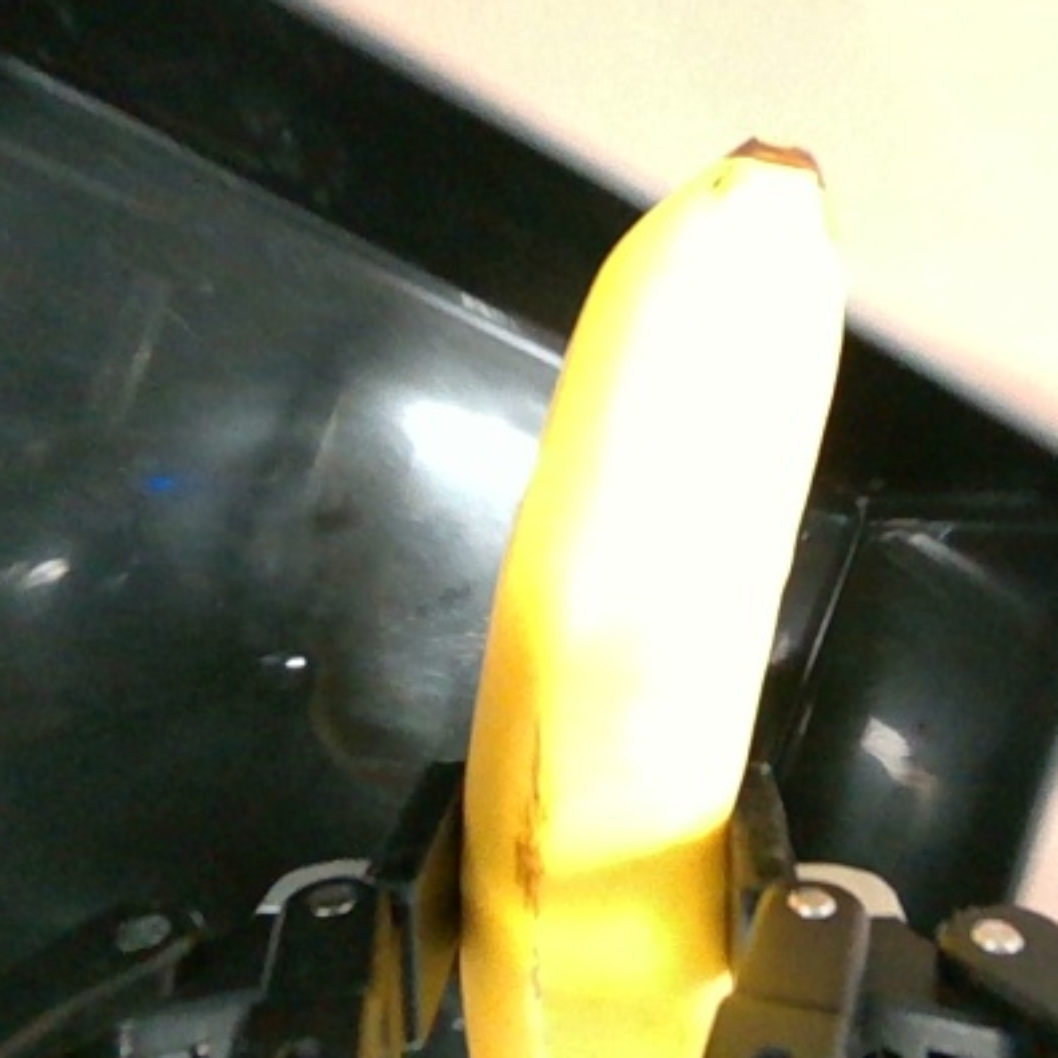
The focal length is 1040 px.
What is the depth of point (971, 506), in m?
0.295
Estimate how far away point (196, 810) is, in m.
0.256
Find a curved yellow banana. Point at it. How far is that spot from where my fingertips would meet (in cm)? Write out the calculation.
Where the fingertips would meet: at (595, 859), depth ≈ 16.4 cm
Curved yellow banana: at (642, 575), depth ≈ 12.5 cm
Ahead = object depth - fingertip depth = 12.5 - 16.4 = -3.9 cm
Right of the fingertips ≈ 0.8 cm
Down from the fingertips ≈ -4.9 cm
Distance = √(ahead² + right² + down²) = √((-3.9)² + 0.8² + (-4.9)²) = 6.3 cm
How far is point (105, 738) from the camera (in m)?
0.248
